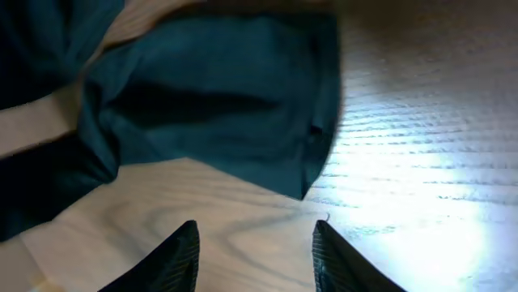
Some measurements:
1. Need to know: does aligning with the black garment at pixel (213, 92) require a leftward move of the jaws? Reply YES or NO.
YES
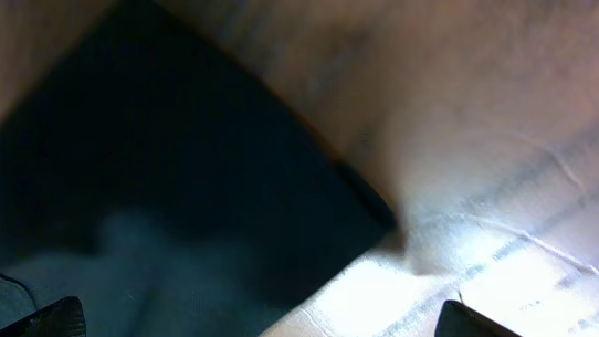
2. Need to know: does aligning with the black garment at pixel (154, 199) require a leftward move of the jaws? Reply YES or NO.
YES
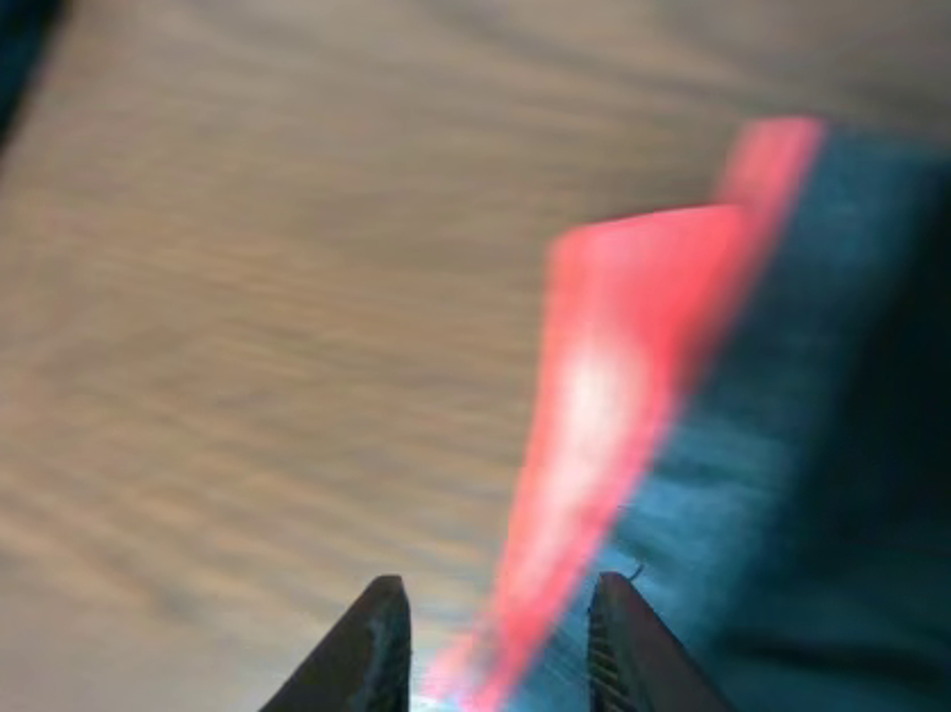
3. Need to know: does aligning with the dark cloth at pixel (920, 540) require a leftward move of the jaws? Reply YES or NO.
NO
